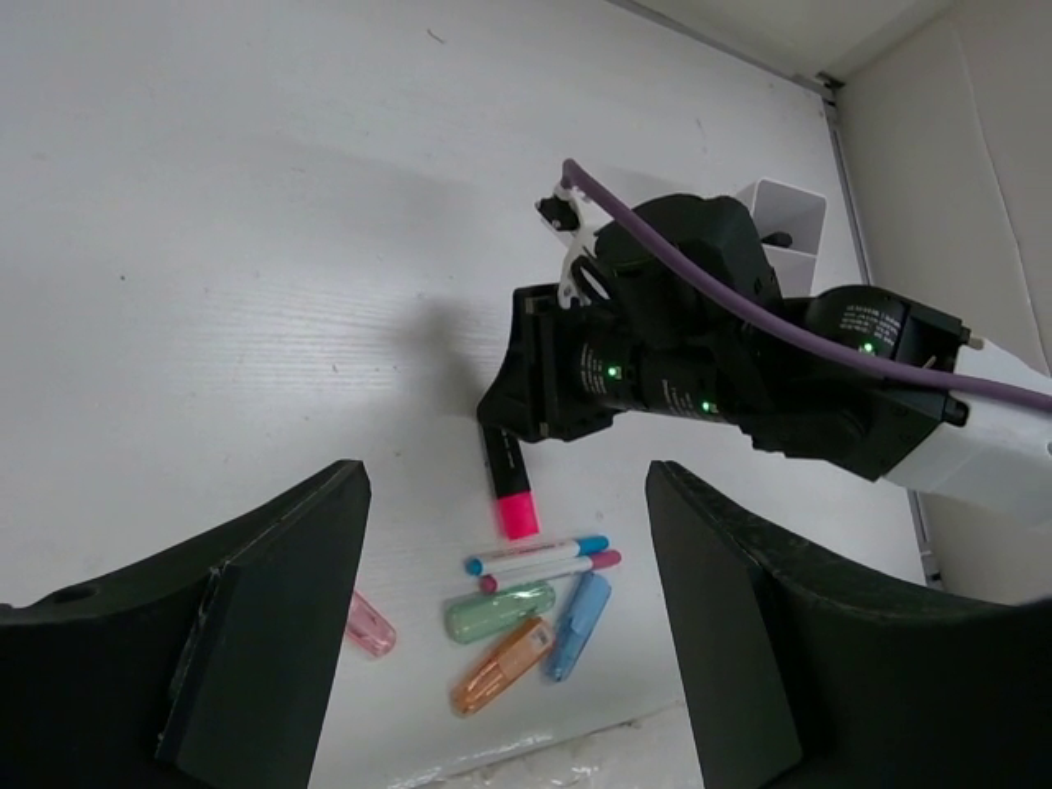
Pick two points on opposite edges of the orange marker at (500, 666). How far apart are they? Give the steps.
Real size ≈ 8.5 cm
Endpoints: (453, 706), (549, 626)
Size in the image = sqrt((549 - 453)^2 + (706 - 626)^2) = 125 px
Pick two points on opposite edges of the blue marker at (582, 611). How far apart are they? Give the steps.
Real size ≈ 8.5 cm
Endpoints: (550, 678), (601, 575)
Size in the image = sqrt((601 - 550)^2 + (678 - 575)^2) = 115 px
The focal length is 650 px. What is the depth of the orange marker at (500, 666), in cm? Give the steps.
Depth = focal length * real size / size in the image = 650 * 8.5 / 125 = 44.2 cm
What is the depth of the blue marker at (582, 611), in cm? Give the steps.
Depth = focal length * real size / size in the image = 650 * 8.5 / 115 = 48.0 cm
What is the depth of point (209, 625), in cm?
7.6
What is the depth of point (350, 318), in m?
0.453
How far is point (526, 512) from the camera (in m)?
0.472
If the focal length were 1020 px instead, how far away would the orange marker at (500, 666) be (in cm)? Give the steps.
Depth = focal length * real size / size in the image = 1020 * 8.5 / 125 = 69.4 cm
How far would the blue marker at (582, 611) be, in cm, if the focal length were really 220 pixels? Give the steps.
Depth = focal length * real size / size in the image = 220 * 8.5 / 115 = 16.3 cm
